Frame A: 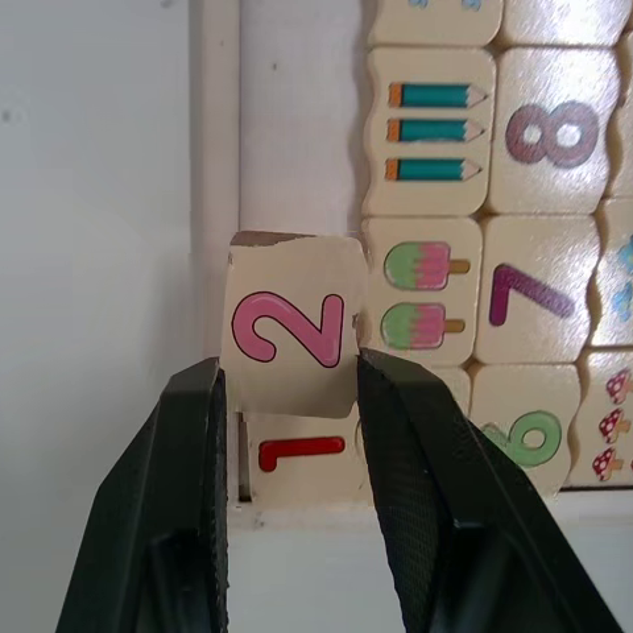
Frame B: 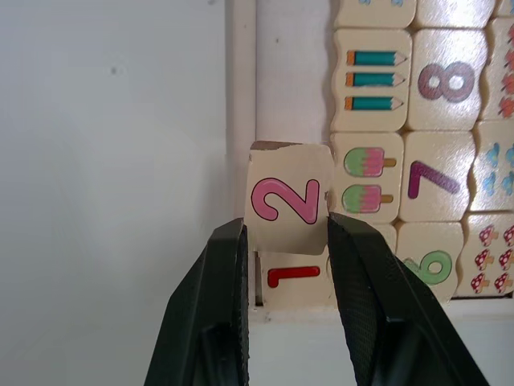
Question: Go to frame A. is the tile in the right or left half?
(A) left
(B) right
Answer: B

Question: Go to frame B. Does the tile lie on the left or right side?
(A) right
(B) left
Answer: A

